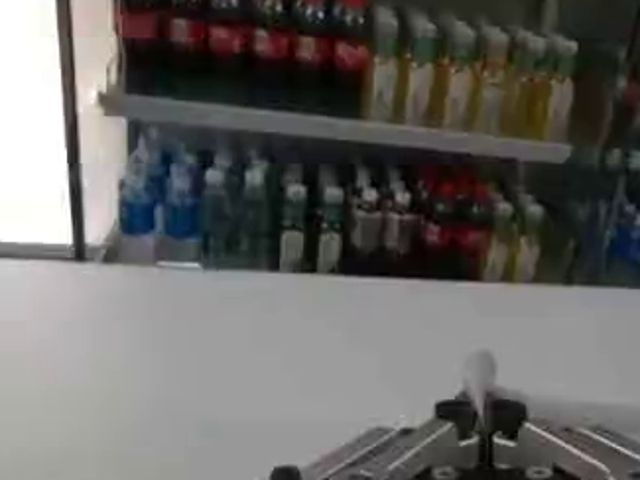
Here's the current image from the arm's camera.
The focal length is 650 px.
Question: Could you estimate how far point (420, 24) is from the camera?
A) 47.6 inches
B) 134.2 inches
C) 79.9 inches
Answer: A) 47.6 inches

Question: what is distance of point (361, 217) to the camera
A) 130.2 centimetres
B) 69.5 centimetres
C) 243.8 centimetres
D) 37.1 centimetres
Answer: A) 130.2 centimetres

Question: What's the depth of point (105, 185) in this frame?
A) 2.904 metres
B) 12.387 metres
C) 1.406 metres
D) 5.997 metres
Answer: C) 1.406 metres

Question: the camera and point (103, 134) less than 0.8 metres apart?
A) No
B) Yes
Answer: A) No

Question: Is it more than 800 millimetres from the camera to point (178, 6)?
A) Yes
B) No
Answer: A) Yes

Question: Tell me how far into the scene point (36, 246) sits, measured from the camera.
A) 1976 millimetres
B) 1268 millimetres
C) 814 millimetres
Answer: A) 1976 millimetres

